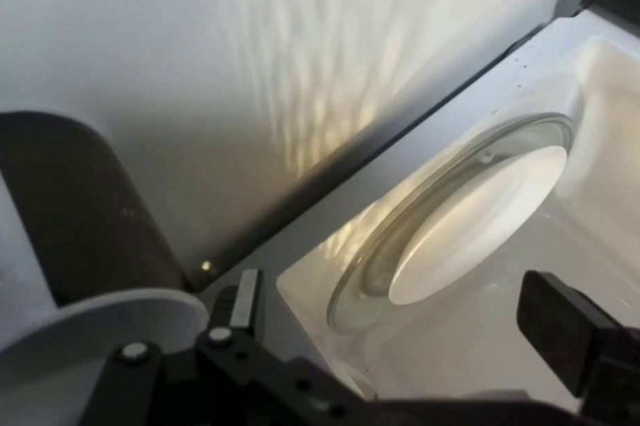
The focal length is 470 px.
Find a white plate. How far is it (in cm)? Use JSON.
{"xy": [473, 222], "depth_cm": 42.4}
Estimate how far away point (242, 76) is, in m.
0.232
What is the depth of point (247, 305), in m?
0.131
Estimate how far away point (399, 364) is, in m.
0.533
